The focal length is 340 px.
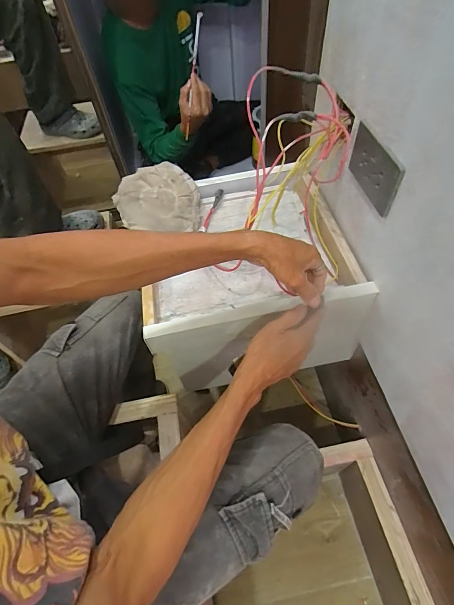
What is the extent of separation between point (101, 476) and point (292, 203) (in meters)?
0.582

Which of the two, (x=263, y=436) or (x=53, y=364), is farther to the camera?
(x=53, y=364)

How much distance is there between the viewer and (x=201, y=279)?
0.588 m

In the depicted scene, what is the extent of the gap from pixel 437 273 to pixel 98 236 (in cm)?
37.0

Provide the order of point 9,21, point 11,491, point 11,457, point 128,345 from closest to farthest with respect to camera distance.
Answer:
point 11,491, point 11,457, point 128,345, point 9,21

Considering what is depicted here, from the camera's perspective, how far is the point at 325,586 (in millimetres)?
738

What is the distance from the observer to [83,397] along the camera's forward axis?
53.2cm

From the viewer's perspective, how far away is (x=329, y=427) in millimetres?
915

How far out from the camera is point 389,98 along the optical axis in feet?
1.329

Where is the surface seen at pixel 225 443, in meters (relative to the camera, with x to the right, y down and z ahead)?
(-0.002, 0.162, 0.387)

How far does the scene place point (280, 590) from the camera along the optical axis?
0.738 metres

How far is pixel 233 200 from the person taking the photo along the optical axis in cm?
70.2

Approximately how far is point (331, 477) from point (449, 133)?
31.54 inches

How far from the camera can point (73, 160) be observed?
171.5 centimetres

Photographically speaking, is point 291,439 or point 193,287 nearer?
point 291,439

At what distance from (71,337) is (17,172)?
1.374 feet

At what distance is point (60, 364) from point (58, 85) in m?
1.063

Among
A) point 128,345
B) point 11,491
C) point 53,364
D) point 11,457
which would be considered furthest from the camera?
point 128,345

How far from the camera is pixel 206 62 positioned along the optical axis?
1.463 m

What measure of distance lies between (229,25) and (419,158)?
132.3cm

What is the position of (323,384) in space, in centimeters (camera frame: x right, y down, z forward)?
(25.1, 21.3, 87.4)

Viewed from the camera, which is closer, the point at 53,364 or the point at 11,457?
the point at 11,457

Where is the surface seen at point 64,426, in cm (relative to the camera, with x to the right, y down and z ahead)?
(-23.2, 17.7, 48.0)
